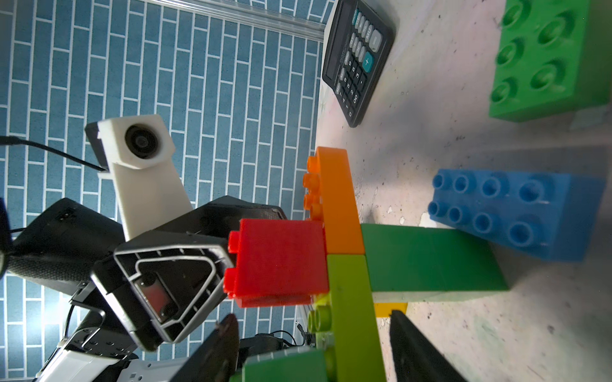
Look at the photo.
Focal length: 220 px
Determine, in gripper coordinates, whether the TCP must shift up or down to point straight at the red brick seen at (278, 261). Shift up.
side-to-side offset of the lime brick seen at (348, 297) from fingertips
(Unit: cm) It comes to 1.6 centimetres to the right.
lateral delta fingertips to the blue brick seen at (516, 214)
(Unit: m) That's 0.088 metres to the right.
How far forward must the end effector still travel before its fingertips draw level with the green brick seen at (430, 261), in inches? Something like 0.9 inches.
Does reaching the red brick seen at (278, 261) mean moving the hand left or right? Hmm, left.
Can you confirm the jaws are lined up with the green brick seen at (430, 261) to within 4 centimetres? nope
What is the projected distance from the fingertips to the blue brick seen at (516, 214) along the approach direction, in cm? Something like 1.8 centimetres.
